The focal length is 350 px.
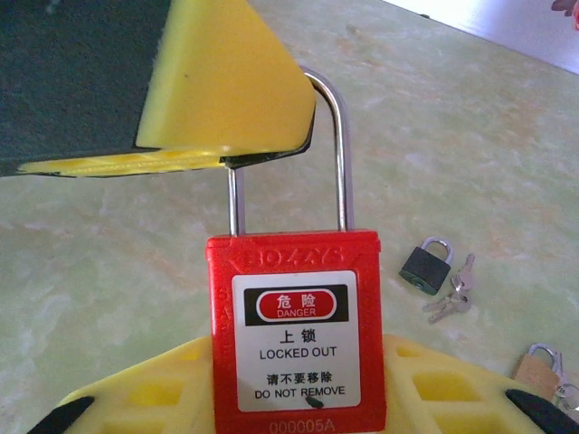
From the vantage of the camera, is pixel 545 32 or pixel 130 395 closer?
pixel 130 395

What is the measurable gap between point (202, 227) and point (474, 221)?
24.7cm

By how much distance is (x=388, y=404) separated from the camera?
7.2cm

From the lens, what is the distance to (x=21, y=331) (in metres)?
0.245

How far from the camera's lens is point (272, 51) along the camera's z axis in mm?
69

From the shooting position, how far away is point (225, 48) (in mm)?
63

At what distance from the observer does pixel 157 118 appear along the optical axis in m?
0.061

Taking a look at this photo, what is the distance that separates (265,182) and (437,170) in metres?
0.176

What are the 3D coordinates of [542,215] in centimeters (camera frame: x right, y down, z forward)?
(23.8, -0.2, 33.2)

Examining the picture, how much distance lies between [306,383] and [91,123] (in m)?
0.066

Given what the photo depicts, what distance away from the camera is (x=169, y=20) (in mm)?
58

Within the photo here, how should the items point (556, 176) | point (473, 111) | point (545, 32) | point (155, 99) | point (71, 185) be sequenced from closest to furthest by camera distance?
point (155, 99) → point (71, 185) → point (556, 176) → point (473, 111) → point (545, 32)

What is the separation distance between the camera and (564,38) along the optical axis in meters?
0.471

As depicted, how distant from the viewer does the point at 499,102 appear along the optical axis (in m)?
0.435

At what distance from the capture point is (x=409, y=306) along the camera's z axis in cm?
27.1

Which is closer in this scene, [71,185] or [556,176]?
[71,185]

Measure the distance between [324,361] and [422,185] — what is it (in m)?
0.303

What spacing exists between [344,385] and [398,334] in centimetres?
20.1

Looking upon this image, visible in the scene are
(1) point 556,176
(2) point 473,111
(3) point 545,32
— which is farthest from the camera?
(3) point 545,32

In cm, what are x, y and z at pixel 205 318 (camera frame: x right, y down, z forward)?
(-6.3, 7.4, 25.7)

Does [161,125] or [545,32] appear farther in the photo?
[545,32]

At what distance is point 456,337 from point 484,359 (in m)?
0.023

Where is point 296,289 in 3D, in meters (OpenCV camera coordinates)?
(0.001, 0.015, 0.075)
